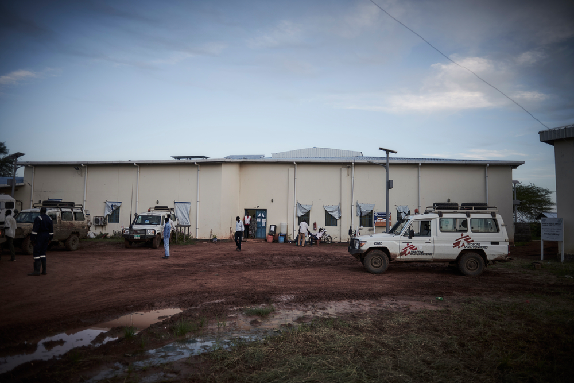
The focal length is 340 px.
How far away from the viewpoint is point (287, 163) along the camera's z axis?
24875mm

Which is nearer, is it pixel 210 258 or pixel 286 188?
pixel 210 258

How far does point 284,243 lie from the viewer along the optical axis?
23.6 m

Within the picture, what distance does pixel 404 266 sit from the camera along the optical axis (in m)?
13.4

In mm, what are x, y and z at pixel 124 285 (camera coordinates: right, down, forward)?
(-4415, 2539, 9117)

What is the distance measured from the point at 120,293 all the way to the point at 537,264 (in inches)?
575

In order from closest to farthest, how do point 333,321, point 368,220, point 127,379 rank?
1. point 127,379
2. point 333,321
3. point 368,220

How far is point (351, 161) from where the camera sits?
24.0m

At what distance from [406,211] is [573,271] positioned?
40.7 feet

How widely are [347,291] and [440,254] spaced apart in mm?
4383

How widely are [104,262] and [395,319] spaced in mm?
11326

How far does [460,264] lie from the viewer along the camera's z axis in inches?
444

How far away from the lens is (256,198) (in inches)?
996

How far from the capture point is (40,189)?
1047 inches

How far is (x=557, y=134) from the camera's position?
15.7m

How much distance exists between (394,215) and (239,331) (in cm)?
2036

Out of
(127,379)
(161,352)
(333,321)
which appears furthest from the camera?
(333,321)

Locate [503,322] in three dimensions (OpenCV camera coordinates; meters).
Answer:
(3.98, 2.41, 6.19)

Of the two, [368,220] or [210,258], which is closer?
[210,258]

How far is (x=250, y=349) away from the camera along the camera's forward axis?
4.83 m

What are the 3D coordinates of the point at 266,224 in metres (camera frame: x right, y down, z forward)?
(-1.56, 2.44, 25.03)

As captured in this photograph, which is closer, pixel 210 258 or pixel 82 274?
pixel 82 274

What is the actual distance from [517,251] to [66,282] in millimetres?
22313
